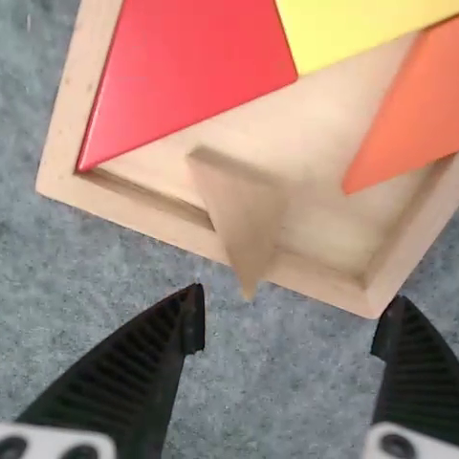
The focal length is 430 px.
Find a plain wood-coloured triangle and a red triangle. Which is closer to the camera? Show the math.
Plain wood-coloured triangle: at (239, 205), depth ~ 14.2 cm
Red triangle: at (186, 67), depth ~ 12.0 cm
Comparison: 12.0 < 14.2
Closer: red triangle
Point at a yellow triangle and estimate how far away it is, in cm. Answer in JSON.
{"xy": [348, 24], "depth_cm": 11.5}
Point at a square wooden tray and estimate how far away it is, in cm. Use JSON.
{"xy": [70, 152], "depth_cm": 13.0}
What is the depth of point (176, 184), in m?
0.14
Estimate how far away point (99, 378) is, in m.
0.09
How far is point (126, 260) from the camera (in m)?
0.15
